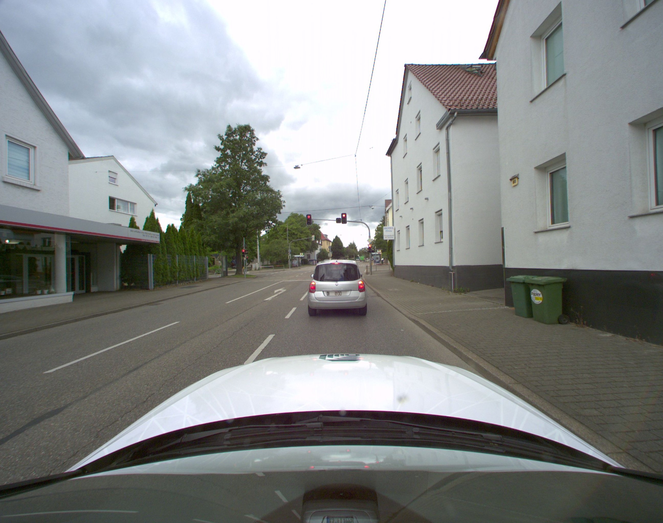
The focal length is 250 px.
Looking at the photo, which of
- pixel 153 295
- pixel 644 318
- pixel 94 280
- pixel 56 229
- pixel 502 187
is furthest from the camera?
pixel 94 280

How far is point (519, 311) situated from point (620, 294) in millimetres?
1799

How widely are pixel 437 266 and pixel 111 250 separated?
18393 mm

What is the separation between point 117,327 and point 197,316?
182 centimetres

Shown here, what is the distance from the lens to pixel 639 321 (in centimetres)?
386

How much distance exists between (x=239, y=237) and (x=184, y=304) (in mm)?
18987

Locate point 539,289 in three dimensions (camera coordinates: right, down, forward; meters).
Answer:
(4.16, 0.59, 5.08)

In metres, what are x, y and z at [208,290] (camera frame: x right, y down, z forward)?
(-8.02, 1.88, 15.56)

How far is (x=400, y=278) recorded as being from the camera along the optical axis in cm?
1729

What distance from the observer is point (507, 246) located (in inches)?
267

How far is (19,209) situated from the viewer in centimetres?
833

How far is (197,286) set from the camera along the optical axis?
1692cm

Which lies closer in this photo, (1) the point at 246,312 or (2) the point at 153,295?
(1) the point at 246,312

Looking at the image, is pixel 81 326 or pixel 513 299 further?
pixel 81 326

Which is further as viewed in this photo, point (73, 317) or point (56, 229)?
point (56, 229)

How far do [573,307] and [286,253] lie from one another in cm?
4976

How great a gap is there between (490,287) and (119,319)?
13.1 m

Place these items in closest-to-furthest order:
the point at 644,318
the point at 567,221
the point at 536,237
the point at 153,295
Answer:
1. the point at 644,318
2. the point at 567,221
3. the point at 536,237
4. the point at 153,295

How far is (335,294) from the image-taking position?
263 inches

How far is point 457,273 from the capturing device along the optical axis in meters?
9.84

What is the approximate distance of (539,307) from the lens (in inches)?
200

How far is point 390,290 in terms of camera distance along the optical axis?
11.4 metres

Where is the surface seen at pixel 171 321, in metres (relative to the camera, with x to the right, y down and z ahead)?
(-4.62, 1.71, 6.95)
